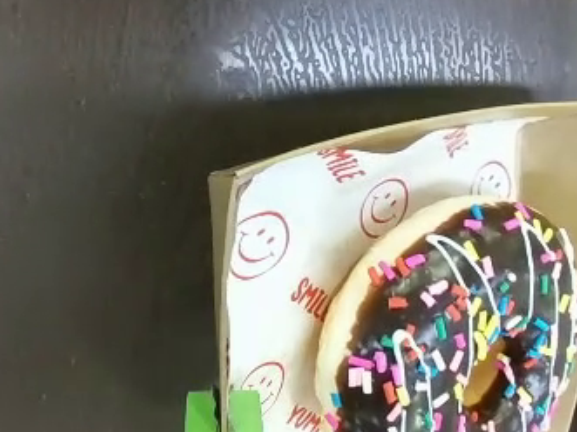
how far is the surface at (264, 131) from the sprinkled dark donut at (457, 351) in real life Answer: About 8.9 cm.
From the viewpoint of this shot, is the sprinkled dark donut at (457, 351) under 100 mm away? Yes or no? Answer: No.
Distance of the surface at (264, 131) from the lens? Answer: About 19.5 cm.
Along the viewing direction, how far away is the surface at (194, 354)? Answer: About 21.3 cm.
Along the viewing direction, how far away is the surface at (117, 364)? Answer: About 21.1 cm.
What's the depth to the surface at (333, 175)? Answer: About 15.1 cm.
